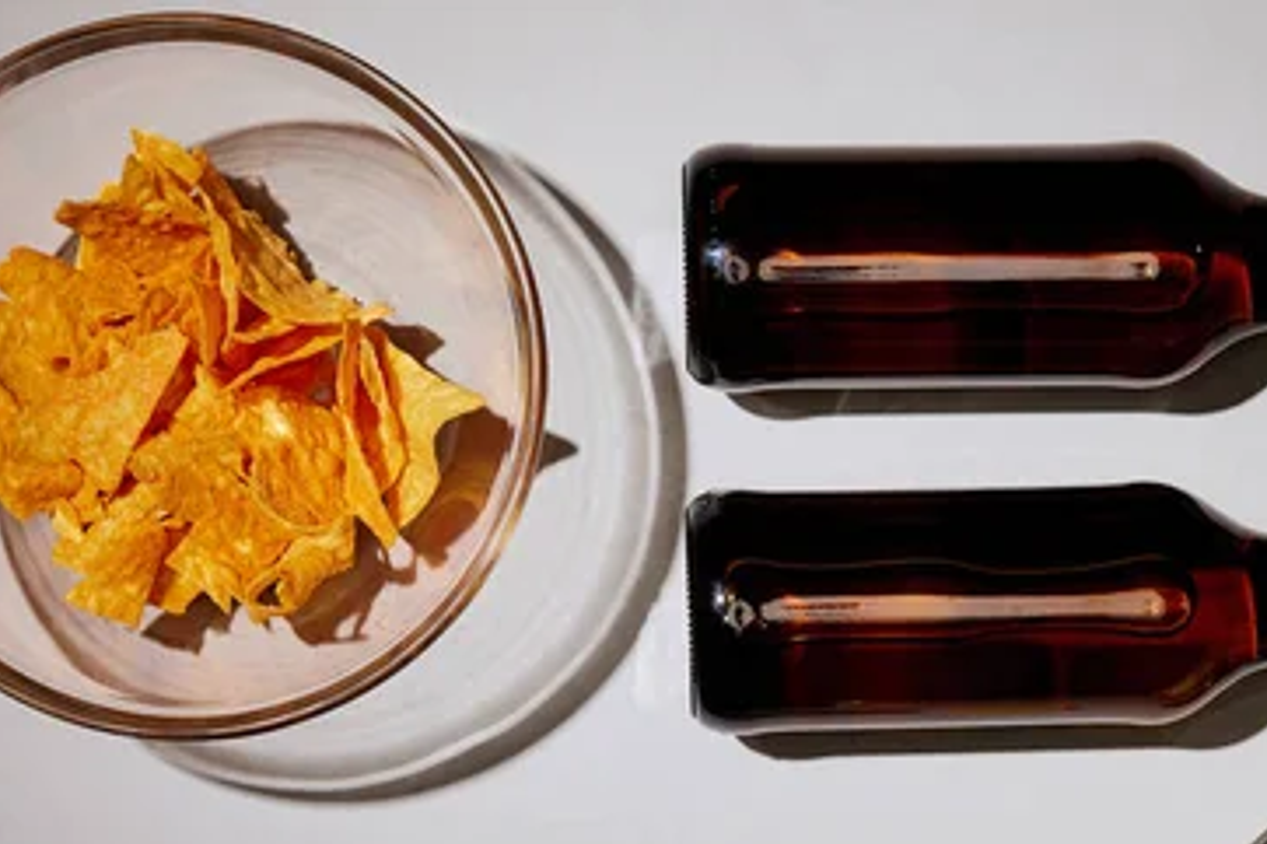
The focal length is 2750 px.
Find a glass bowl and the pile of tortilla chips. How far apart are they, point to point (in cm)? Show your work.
Glass bowl: pixel (334, 218), depth ≈ 80.0 cm
Pile of tortilla chips: pixel (197, 400), depth ≈ 75.3 cm
Gap in the image plane ≈ 6.5 cm
Depth gap = 80.0 - 75.3 = 4.7 cm
Total distance = sqrt(gap in the image plane^2 + depth gap^2) = sqrt(6.5^2 + 4.7^2) = 8.0 cm
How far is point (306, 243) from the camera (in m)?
0.798
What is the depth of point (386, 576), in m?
0.792
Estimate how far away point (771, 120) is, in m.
0.808
